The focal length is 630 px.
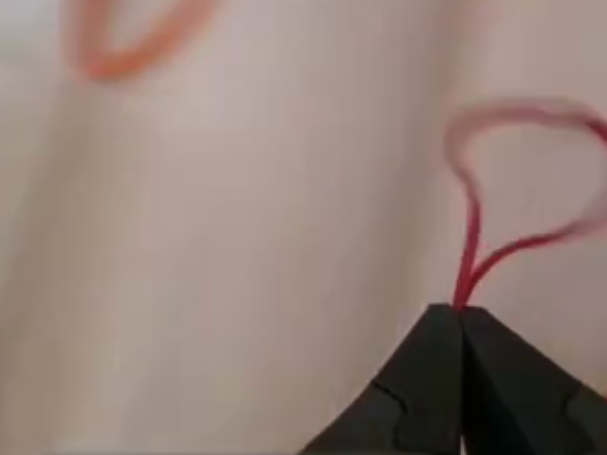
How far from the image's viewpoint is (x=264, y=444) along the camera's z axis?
159 millimetres

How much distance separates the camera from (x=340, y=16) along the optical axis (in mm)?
178

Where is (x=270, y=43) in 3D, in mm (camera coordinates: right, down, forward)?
(-9, -54, 189)

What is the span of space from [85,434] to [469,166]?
0.13 m

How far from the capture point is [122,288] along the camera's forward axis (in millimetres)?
196

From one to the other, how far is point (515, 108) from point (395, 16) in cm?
4.5

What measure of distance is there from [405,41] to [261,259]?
0.07 metres

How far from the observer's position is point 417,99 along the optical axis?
0.16 meters

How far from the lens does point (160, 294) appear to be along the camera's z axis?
0.19 m

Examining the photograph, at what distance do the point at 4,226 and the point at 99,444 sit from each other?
0.09 meters

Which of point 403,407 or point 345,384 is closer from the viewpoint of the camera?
point 403,407

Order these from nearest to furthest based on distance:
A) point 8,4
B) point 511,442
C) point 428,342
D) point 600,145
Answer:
point 511,442
point 428,342
point 600,145
point 8,4

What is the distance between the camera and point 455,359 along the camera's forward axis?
8.0 cm

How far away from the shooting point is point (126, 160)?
20.7 centimetres

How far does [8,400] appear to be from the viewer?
20.8cm

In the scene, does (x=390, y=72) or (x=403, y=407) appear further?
(x=390, y=72)

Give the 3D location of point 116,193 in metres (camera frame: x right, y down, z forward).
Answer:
(-0.057, -0.011, 0.206)
